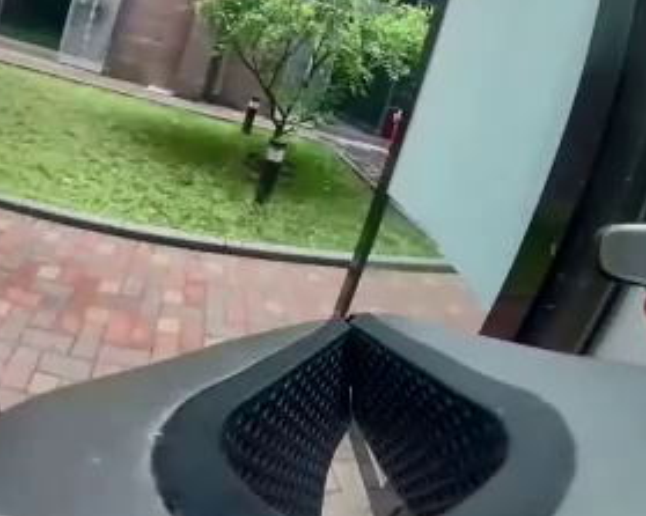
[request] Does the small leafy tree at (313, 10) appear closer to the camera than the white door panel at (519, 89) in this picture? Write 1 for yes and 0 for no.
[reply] 0
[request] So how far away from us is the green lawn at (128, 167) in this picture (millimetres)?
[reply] about 2515 millimetres
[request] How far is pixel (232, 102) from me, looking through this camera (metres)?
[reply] about 6.034 metres
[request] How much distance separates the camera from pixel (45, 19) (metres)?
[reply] about 4.435 metres
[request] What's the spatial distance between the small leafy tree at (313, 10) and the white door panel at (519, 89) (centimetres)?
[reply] about 261.2 centimetres
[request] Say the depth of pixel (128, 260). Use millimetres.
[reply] about 1702 millimetres
